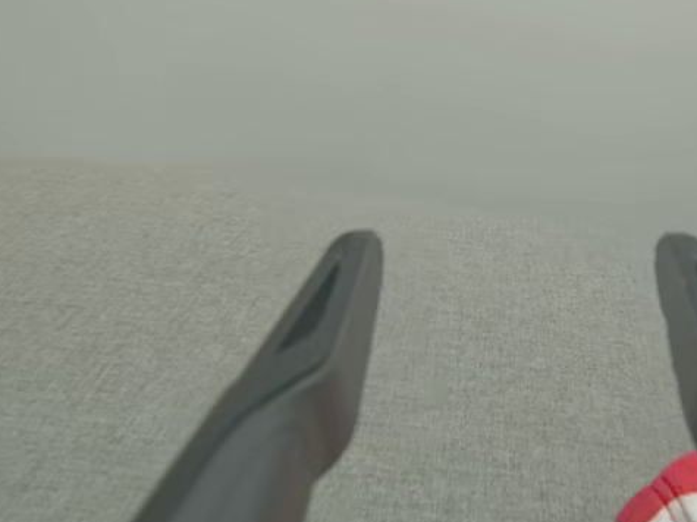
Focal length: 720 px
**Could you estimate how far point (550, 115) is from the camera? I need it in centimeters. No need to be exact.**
Approx. 63 cm

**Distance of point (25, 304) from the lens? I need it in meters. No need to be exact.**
Approx. 0.32 m

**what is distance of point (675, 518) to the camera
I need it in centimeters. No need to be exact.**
Approx. 16 cm

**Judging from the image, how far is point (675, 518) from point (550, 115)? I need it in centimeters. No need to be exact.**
Approx. 52 cm

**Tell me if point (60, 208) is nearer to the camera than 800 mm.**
Yes

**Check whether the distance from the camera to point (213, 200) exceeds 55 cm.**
No

